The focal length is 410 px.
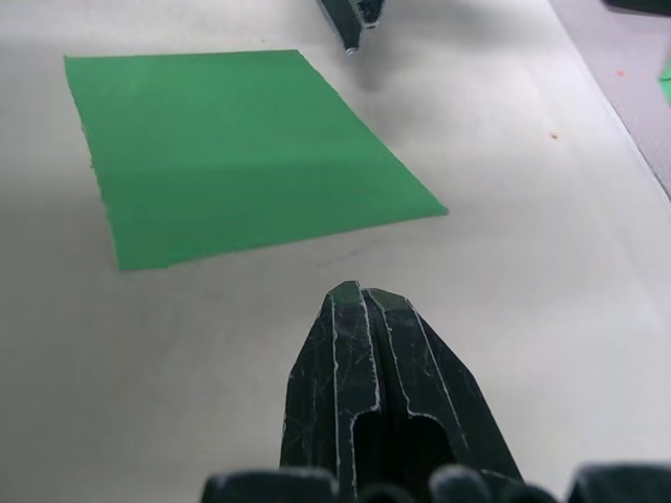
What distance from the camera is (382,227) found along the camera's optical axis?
178mm

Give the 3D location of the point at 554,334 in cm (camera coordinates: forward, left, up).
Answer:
(17.9, -9.6, -3.8)

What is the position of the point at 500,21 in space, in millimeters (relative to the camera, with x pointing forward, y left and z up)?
(258, -105, 144)

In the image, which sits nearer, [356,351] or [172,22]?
[356,351]

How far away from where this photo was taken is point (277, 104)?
0.19m

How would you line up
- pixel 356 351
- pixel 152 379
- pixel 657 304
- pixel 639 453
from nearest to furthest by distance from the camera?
pixel 356 351 → pixel 152 379 → pixel 639 453 → pixel 657 304

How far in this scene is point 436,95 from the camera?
21.6cm

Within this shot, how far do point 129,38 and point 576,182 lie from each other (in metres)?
0.23

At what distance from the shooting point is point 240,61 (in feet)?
0.64

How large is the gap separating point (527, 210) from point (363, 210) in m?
0.09

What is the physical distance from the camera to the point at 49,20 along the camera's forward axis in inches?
6.99

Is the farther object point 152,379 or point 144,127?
point 144,127

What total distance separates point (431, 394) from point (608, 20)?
1.144 feet

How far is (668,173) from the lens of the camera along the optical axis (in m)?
0.24

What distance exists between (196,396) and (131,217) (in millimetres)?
71

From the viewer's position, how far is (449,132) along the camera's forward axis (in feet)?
0.69

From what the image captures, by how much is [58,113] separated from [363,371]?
0.17 m

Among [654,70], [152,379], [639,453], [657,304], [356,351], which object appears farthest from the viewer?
[654,70]

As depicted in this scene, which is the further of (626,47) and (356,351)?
(626,47)

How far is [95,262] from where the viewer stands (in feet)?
0.48

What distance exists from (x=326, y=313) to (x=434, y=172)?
0.455 feet

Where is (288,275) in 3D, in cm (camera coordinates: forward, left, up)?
(16.2, 1.8, -1.0)

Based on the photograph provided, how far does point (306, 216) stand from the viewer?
6.75 inches
